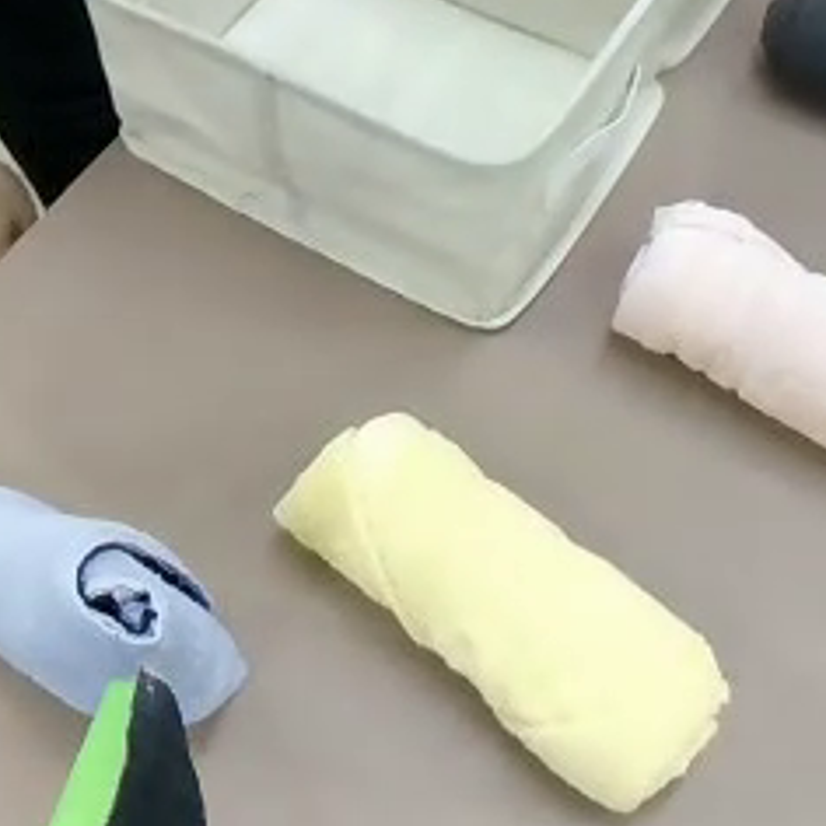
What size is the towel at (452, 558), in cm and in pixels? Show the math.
Actual span ≈ 22.0 cm
Endpoints: (322, 450), (693, 759)
Span in pixels = √((693 - 322)² + (759 - 450)²) = 483 px
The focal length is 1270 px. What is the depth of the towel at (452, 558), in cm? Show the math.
Depth = focal length · actual span / span in pixels = 1270 · 22.0 / 483 = 57.8 cm
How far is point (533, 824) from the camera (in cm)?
56.3
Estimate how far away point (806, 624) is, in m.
0.607
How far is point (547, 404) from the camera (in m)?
0.675
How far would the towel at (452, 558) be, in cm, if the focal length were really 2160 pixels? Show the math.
Depth = focal length · actual span / span in pixels = 2160 · 22.0 / 483 = 98.4 cm
